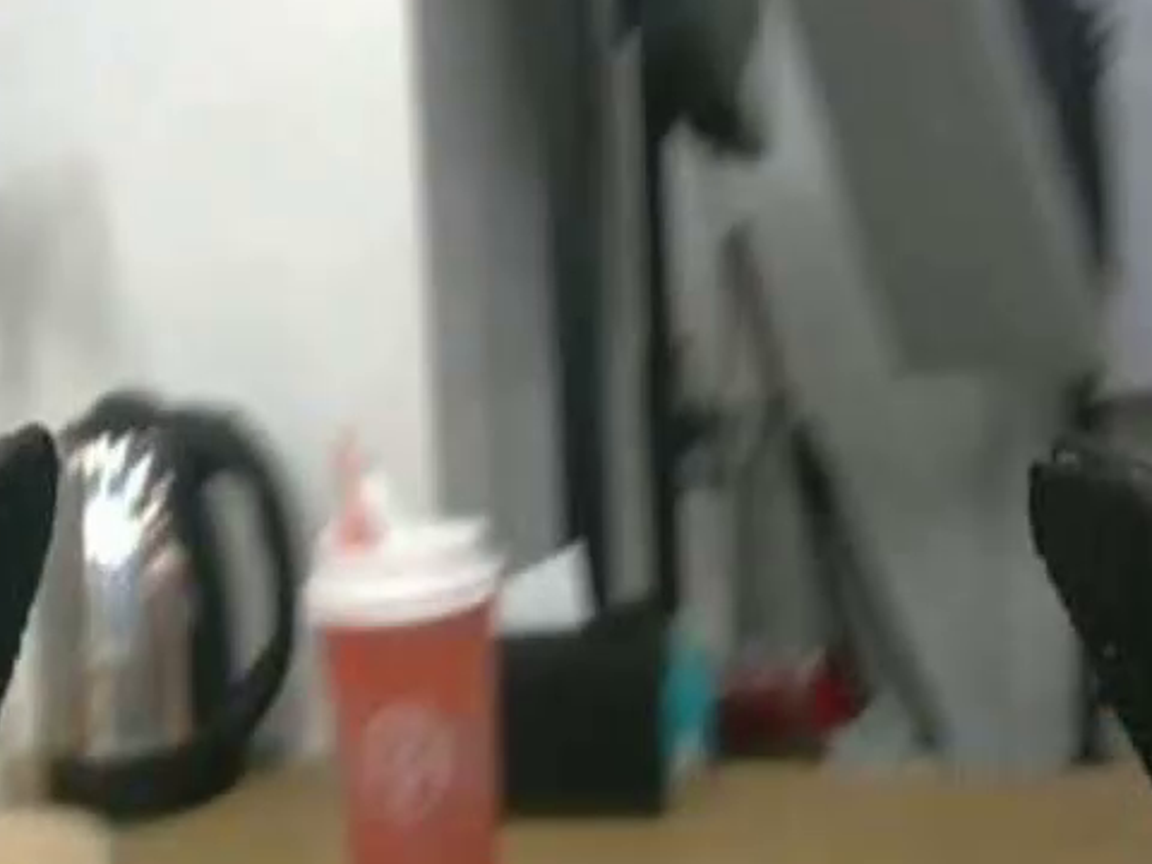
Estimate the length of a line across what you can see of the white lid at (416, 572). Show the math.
Actual span ≈ 8.0 cm
Opposite edges: (313, 572), (502, 572)
Span in pixels = 502 − 313 = 189 px
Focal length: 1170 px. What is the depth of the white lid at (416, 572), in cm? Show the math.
Distance = focal length × actual span ÷ span in pixels = 1170 × 8.0 ÷ 189 = 49.5 cm
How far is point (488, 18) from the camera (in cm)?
100.1
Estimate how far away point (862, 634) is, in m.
2.83
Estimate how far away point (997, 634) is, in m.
2.95
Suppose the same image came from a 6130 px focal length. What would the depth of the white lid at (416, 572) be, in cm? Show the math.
Distance = focal length × actual span ÷ span in pixels = 6130 × 8.0 ÷ 189 = 259.5 cm
